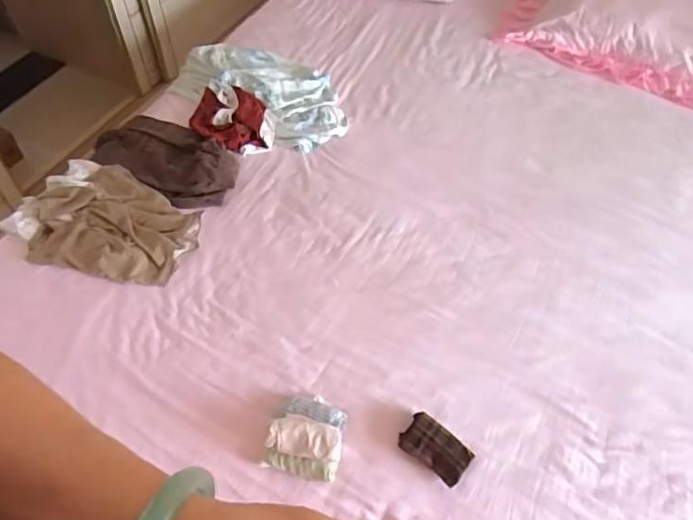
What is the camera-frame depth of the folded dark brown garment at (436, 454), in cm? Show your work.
Opposite edges: (407, 426), (465, 471)
Real size across the view ≈ 11.4 cm
Apparent size = sqrt((465 - 407)^2 + (471 - 426)^2) = 73 px
Focal length ≈ 550 px
Depth = focal length * real size / apparent size = 550 * 11.4 / 73 = 85.9 cm
